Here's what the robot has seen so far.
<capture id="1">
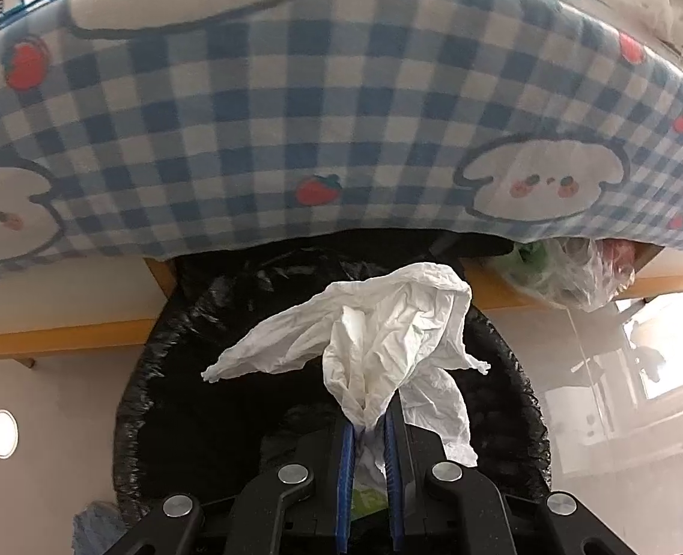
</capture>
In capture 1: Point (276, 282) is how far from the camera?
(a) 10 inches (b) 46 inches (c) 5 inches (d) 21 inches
(a) 10 inches

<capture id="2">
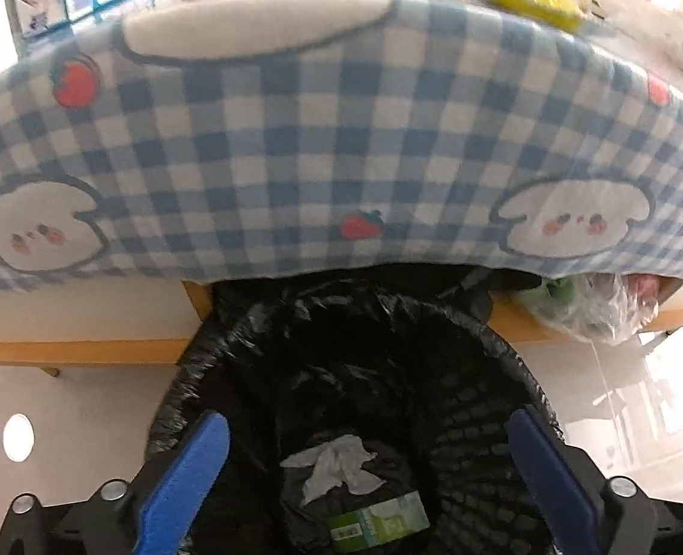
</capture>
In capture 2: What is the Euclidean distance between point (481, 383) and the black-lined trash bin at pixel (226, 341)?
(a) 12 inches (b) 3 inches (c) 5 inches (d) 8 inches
(d) 8 inches

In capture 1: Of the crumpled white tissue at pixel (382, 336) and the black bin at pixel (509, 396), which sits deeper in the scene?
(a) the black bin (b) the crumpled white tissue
(a) the black bin

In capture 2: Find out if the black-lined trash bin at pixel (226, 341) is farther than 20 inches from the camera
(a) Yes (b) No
(b) No

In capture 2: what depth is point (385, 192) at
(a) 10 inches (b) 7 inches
(b) 7 inches

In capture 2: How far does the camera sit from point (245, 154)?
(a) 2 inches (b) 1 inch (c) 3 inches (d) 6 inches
(d) 6 inches

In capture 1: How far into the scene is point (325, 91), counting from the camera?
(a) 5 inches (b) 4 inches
(a) 5 inches

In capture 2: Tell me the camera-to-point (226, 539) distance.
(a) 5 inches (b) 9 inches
(b) 9 inches

